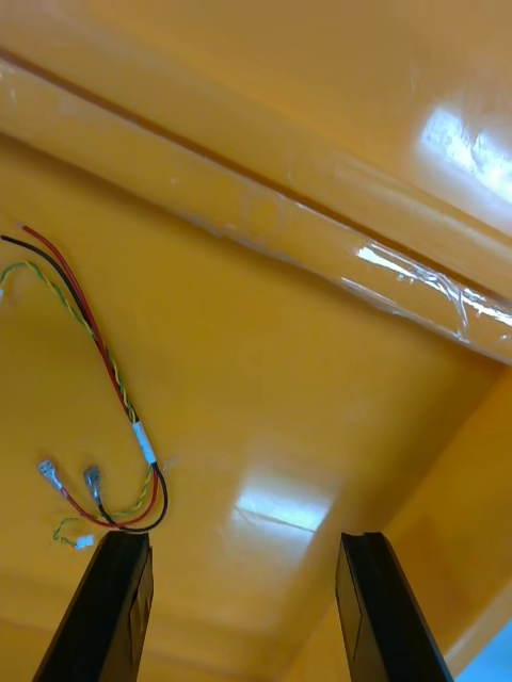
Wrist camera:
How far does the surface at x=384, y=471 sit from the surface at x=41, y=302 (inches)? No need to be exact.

7 in

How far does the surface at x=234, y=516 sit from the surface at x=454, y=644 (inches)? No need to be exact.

5 in

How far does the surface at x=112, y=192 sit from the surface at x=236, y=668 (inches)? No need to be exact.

12 in

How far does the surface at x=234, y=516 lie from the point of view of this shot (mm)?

230 mm

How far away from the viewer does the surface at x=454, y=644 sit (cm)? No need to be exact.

18 cm

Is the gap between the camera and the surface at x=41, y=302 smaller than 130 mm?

no

